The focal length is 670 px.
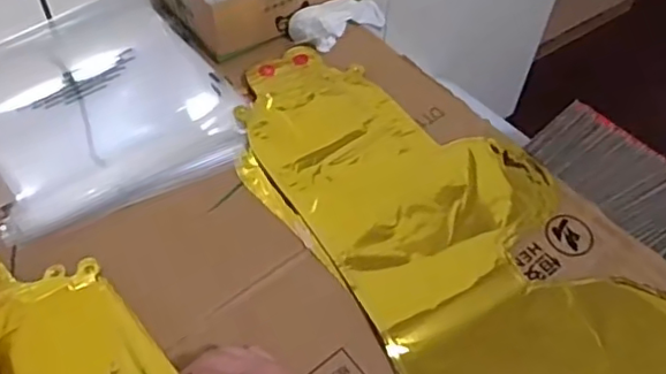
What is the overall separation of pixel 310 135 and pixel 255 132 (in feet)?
0.164

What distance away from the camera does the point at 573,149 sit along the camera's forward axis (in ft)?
3.131

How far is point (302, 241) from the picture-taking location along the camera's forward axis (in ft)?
1.755

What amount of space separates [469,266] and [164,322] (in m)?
0.236

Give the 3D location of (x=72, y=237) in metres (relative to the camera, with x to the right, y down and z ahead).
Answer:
(-0.210, 0.040, 0.534)

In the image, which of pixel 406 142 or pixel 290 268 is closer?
pixel 290 268

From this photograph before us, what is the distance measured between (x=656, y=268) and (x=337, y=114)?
11.63 inches

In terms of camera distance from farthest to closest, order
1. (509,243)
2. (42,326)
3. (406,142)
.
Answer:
(406,142) → (509,243) → (42,326)

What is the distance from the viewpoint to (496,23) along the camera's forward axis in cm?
141.8

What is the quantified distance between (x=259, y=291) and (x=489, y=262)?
18.1 cm

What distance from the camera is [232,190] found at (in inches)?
22.27

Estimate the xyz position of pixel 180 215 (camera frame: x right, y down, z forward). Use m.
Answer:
(-0.127, 0.023, 0.552)

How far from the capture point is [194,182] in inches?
22.54

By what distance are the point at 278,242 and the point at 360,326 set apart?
0.096 metres

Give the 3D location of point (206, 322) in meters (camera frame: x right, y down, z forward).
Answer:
(-0.093, 0.100, 0.497)

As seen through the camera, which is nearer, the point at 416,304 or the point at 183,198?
the point at 416,304

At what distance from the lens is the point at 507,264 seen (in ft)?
1.752

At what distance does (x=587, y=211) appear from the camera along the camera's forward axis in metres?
0.569

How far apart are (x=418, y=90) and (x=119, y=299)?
333 mm

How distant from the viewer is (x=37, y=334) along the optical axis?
47.9cm

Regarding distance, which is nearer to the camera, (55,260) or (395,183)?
(55,260)

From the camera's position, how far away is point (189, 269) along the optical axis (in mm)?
522

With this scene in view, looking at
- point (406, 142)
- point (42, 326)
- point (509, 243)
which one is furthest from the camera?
point (406, 142)
